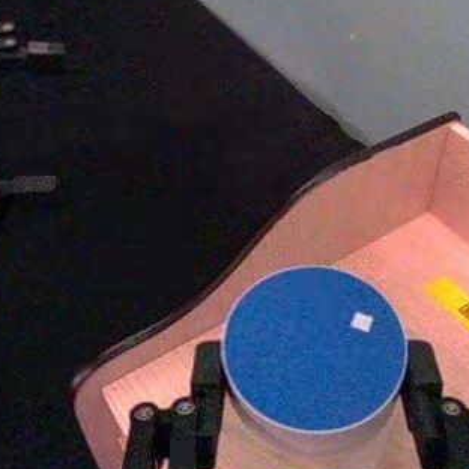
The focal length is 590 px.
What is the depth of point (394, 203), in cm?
27.2
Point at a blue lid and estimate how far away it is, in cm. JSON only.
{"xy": [314, 341], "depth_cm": 15.0}
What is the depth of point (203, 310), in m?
0.231
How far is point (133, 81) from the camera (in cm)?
54.2
